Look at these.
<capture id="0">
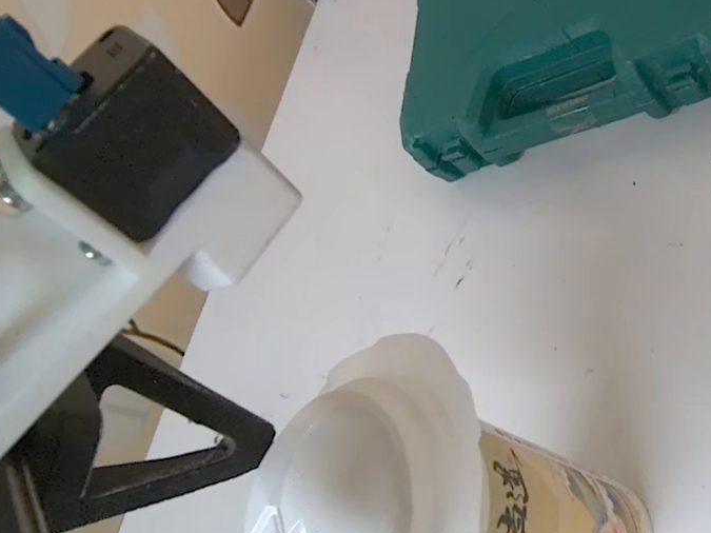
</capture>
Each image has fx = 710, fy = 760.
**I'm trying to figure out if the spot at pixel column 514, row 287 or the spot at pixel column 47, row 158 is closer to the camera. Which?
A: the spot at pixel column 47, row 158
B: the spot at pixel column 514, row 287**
A

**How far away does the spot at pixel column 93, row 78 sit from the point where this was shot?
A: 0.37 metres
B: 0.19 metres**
B

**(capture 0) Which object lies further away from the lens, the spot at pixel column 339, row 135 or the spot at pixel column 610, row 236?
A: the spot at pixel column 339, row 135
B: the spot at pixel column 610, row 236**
A

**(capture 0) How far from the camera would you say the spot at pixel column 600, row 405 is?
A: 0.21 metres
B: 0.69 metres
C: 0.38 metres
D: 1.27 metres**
C

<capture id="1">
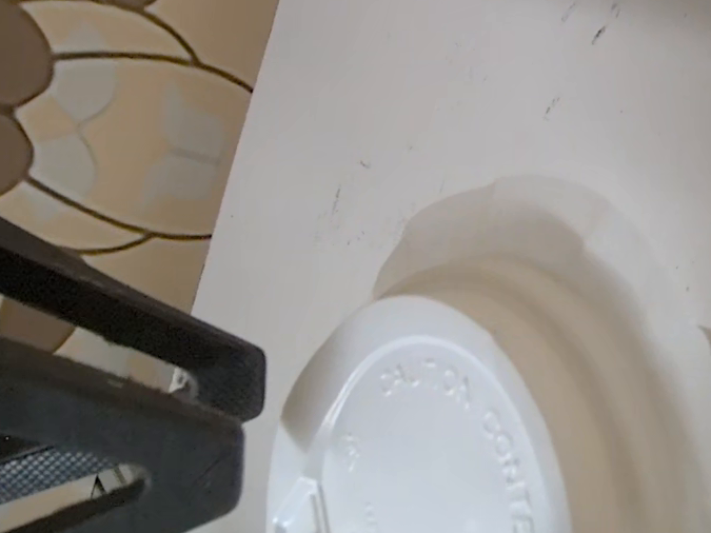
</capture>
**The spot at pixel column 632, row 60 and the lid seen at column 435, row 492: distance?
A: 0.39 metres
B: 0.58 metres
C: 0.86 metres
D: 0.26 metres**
D

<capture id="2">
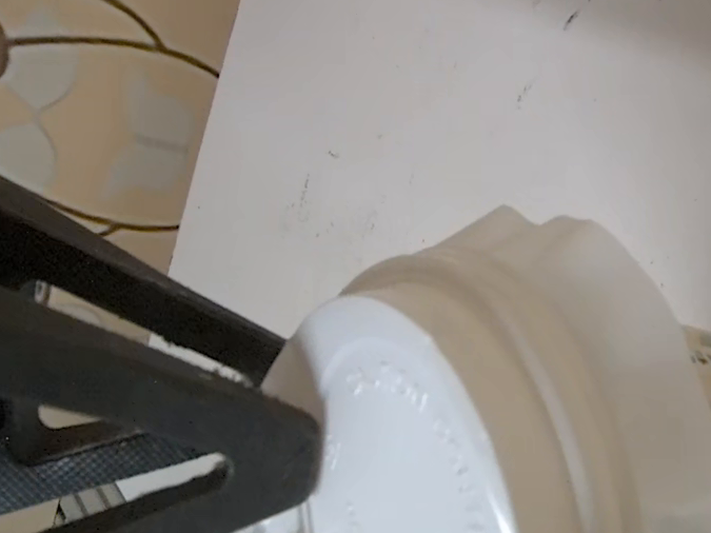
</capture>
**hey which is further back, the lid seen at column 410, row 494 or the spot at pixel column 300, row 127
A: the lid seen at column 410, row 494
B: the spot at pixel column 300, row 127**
B

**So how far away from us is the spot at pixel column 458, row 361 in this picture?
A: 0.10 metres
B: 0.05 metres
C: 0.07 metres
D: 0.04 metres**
A

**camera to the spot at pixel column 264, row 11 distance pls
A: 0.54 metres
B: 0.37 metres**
A

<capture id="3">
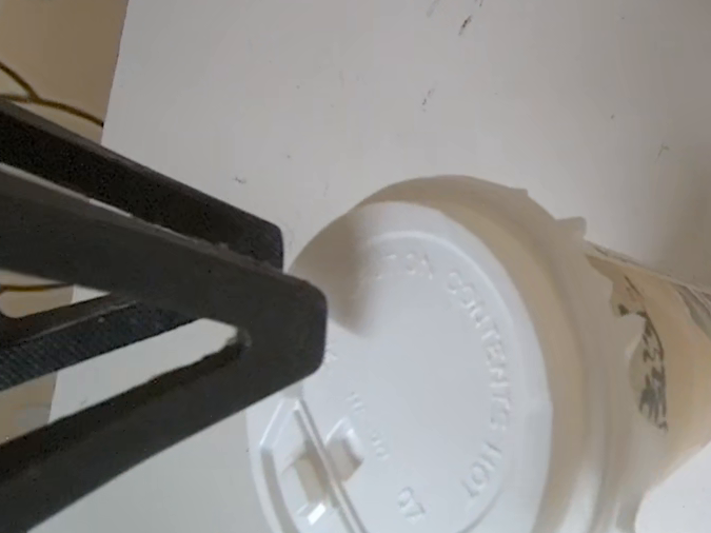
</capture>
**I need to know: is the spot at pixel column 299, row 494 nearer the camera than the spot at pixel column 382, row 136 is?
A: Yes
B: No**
A

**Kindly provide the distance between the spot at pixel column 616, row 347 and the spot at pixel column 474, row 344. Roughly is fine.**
0.03 metres.

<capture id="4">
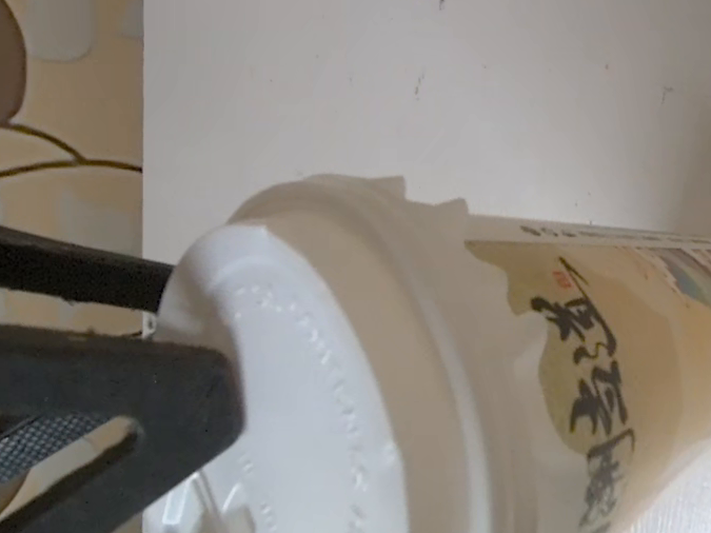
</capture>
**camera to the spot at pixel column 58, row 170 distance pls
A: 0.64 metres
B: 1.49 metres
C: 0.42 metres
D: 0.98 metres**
A

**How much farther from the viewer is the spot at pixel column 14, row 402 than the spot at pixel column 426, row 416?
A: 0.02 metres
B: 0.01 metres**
A

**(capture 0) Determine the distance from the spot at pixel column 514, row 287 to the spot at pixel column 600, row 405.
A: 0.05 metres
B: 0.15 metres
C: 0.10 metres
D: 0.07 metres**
C

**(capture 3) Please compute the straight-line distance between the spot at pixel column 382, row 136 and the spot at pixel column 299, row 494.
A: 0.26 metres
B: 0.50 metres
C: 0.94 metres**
A

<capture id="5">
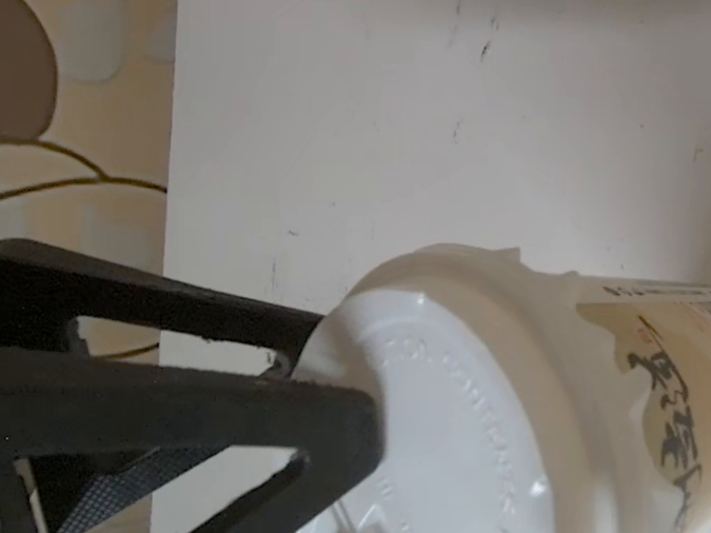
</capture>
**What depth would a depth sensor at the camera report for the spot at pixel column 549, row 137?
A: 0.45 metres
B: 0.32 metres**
B

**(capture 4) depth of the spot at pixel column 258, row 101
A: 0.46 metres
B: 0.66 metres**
A

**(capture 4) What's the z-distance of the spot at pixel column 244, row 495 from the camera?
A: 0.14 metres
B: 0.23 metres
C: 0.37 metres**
A

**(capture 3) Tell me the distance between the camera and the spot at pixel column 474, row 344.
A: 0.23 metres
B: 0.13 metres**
B

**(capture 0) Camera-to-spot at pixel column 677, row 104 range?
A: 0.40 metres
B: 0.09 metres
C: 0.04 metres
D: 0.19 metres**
A

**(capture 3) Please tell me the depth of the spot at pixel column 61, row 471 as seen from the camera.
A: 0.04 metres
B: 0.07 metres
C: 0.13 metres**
C

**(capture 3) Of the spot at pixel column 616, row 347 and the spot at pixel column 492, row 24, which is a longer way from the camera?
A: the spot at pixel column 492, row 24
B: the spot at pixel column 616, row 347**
A

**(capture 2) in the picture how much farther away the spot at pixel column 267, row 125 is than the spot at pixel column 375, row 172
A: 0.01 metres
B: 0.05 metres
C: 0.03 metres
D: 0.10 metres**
D

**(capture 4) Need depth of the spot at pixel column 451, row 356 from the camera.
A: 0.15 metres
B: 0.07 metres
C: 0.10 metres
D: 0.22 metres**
C

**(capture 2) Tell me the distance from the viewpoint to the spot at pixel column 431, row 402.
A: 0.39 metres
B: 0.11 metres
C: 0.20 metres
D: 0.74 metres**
B

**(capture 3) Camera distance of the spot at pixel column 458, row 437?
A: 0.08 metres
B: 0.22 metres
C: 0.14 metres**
C

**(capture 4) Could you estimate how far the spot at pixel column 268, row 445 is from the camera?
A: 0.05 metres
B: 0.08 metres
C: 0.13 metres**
C

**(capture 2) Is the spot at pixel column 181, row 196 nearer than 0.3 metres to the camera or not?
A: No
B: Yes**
A

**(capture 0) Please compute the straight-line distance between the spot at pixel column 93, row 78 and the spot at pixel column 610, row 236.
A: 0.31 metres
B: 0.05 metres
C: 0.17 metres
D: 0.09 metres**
A

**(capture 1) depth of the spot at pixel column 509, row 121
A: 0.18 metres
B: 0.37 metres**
B

